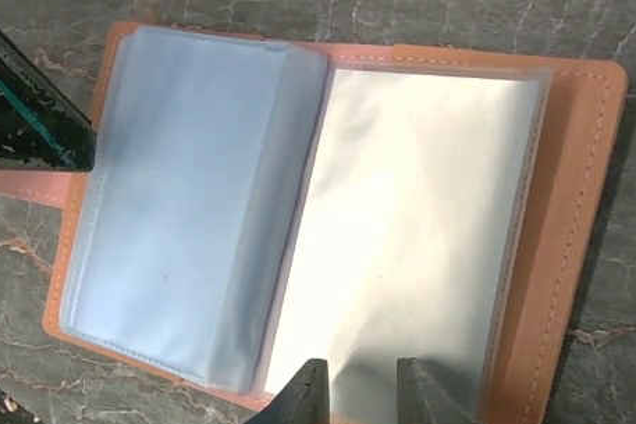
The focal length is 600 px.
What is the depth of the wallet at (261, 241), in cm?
16.6
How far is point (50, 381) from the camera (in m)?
0.20
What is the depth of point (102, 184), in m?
0.18
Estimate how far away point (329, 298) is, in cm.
16.2
